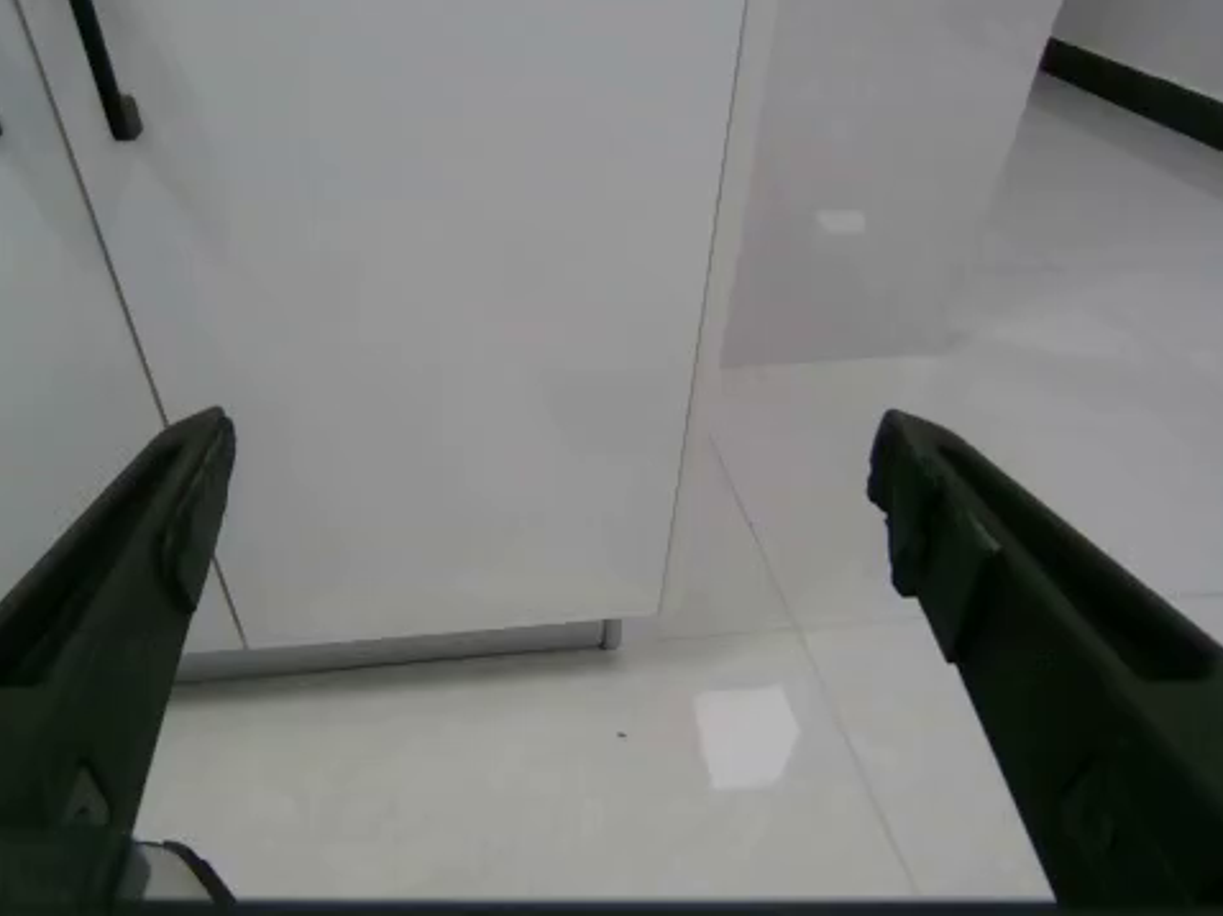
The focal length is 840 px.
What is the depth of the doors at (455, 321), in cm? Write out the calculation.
True size ≈ 37.5 cm
Opposite edges: (136, 321), (699, 321)
Size in the image = 699 − 136 = 563 px
Distance = focal length × true size / size in the image = 840 × 37.5 / 563 = 56.0 cm
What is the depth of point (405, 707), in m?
0.816
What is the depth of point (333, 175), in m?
0.494
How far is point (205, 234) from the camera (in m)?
0.511
